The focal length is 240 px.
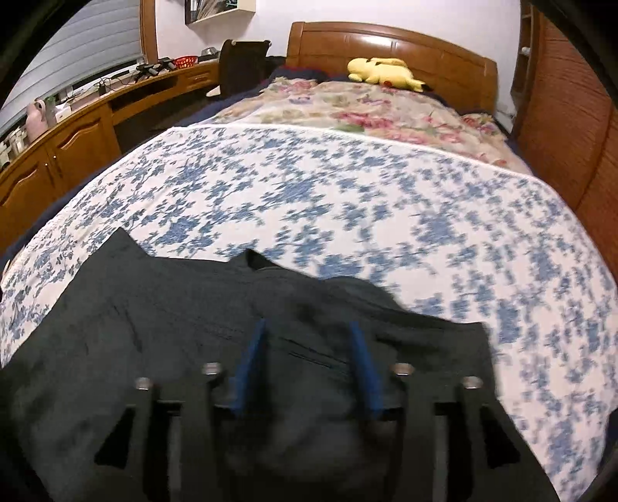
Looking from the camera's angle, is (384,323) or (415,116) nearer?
(384,323)

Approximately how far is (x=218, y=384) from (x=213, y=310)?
172 mm

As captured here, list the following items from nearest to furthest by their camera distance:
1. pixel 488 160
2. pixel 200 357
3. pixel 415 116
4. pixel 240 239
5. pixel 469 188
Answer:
pixel 200 357, pixel 240 239, pixel 469 188, pixel 488 160, pixel 415 116

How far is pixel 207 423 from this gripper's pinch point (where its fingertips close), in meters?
0.083

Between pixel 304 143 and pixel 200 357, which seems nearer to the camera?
pixel 200 357

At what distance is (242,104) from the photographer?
2.897 feet

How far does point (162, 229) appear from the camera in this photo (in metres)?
0.332

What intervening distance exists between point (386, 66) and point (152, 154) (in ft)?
4.445

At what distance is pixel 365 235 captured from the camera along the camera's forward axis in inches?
13.18

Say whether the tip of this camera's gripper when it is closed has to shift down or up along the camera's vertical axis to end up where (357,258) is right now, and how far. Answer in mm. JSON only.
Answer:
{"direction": "up", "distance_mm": 48}

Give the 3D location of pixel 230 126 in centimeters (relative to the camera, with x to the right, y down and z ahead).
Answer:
(-25.7, -44.4, 66.1)

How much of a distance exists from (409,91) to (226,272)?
4.765 feet

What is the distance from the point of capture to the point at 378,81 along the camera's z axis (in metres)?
1.116

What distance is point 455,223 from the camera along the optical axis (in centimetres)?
35.8

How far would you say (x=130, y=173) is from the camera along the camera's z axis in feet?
1.533

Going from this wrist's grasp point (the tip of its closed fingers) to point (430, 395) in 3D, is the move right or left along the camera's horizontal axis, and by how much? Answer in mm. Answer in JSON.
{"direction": "right", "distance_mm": 34}

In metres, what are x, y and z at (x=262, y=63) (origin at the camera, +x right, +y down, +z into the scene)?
(-0.308, -1.252, 1.121)

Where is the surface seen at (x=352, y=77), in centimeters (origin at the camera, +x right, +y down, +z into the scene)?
(23.8, -113.9, 115.6)

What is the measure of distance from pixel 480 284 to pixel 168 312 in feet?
1.231

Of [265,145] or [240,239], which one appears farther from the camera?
[265,145]

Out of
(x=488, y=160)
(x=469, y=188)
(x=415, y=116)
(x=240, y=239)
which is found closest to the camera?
(x=240, y=239)

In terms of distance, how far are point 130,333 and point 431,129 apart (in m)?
1.037

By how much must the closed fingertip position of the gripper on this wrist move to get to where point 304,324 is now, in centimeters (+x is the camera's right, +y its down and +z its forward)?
(-0.8, 1.3, 8.5)

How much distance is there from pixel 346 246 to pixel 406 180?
9.07 inches

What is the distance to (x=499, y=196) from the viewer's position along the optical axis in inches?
16.13

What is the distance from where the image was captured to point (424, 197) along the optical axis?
15.87 inches

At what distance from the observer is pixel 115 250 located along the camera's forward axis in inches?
11.09
